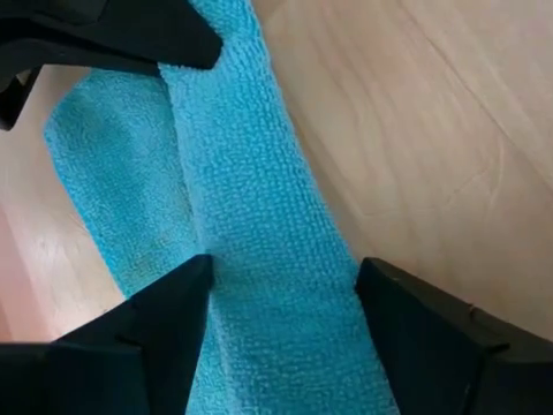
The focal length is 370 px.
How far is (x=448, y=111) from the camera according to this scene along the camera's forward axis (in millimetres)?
96

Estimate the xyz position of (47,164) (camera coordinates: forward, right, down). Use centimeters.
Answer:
(18.8, -12.0, -2.3)

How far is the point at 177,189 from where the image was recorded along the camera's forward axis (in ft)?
0.43

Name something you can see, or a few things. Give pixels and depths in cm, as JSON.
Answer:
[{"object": "folded teal-blue microfiber towel", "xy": [251, 231], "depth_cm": 11.1}]

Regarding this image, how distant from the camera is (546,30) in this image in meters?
0.09

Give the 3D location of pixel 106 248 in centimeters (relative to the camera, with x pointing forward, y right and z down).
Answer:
(14.3, -6.7, 1.6)

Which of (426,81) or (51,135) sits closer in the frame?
(426,81)

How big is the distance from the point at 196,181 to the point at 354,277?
5.7 centimetres

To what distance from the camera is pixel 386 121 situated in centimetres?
10.4

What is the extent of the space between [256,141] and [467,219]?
6.1 centimetres

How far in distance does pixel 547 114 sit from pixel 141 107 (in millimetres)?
123

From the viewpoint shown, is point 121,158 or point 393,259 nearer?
point 393,259

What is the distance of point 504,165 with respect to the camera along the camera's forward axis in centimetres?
9.1

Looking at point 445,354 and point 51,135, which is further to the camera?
point 51,135

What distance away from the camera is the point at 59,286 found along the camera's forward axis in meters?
0.19

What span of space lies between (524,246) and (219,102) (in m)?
0.09

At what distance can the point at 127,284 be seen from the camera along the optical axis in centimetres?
14.0

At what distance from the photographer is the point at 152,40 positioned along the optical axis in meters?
0.11
